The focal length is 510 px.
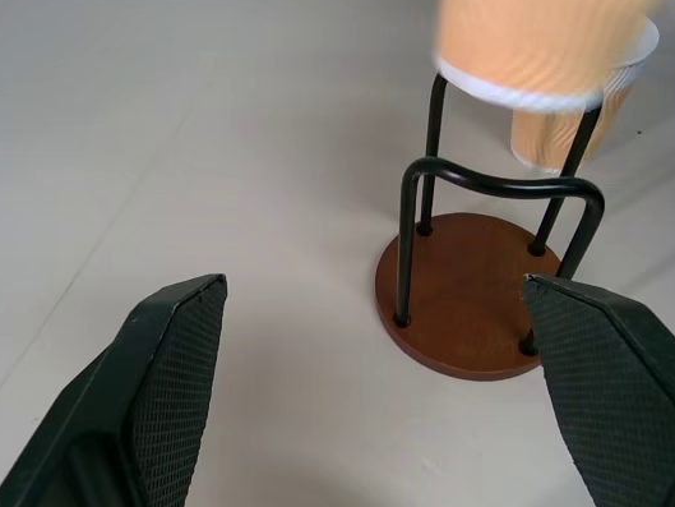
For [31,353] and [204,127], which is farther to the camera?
[204,127]

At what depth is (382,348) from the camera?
10.55 inches

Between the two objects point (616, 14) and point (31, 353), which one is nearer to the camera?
point (616, 14)

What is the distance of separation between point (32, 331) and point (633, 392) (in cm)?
31.6

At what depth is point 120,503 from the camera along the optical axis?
0.201 feet

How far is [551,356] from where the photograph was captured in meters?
0.095

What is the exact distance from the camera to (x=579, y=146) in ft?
0.768

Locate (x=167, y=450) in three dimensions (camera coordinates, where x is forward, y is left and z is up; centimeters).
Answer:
(7.0, 2.4, -2.8)

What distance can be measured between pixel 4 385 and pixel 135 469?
0.270 metres

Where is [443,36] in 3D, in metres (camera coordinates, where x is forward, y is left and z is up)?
(0.184, -0.039, 0.080)

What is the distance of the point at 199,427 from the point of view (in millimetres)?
84

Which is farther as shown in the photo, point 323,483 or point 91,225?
point 91,225

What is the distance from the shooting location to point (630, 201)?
0.320m

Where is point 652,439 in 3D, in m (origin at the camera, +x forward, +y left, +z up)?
(0.066, -0.041, -0.024)

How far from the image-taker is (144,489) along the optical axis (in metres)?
0.063

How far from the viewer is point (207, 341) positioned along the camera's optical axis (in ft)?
0.298

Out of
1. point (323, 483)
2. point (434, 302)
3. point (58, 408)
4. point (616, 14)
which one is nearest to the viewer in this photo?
point (58, 408)

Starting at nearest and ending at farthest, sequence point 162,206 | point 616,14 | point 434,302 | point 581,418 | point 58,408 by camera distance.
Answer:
point 58,408, point 581,418, point 616,14, point 434,302, point 162,206

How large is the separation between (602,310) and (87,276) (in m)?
0.310

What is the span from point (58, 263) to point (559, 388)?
1.057 ft

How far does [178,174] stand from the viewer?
36.6 cm

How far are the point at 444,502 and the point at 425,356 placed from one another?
6.7 cm

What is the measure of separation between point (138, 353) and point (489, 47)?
15.2 cm
